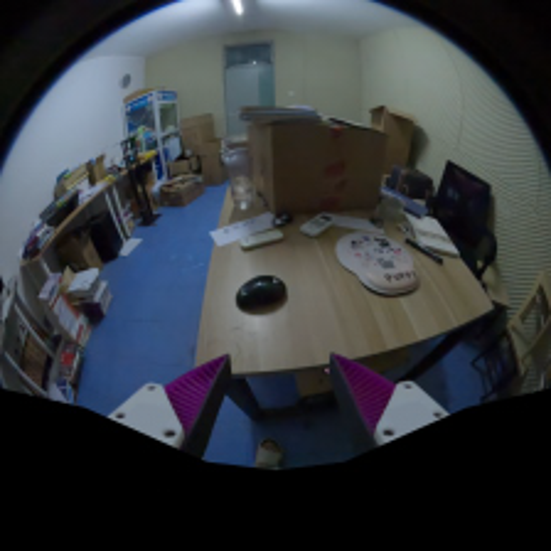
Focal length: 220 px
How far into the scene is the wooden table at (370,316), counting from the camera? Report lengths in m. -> Its depth is about 0.398 m.
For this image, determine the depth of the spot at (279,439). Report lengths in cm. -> It's roughly 76.8 cm from the lens.
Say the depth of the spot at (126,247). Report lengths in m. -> Roughly 1.914 m.
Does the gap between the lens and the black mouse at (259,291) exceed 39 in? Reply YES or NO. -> NO
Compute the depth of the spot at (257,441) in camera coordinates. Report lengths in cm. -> It's roughly 75.6 cm from the lens.
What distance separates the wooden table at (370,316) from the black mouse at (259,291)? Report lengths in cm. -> Roughly 22.8 cm.
